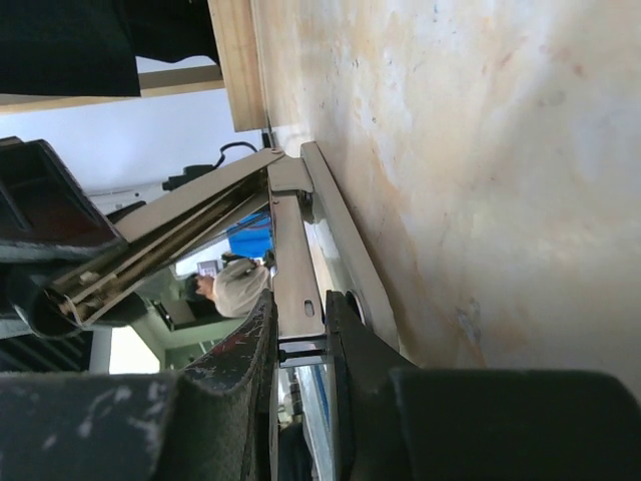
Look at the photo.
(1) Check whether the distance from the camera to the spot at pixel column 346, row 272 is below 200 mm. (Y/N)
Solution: Y.
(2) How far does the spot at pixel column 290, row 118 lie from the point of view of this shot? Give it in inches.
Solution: 12.6 in.
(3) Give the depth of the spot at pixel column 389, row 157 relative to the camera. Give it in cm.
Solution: 11.4 cm.
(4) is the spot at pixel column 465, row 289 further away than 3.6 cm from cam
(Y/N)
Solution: Y.
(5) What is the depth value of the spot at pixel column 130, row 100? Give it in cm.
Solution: 75.0 cm.
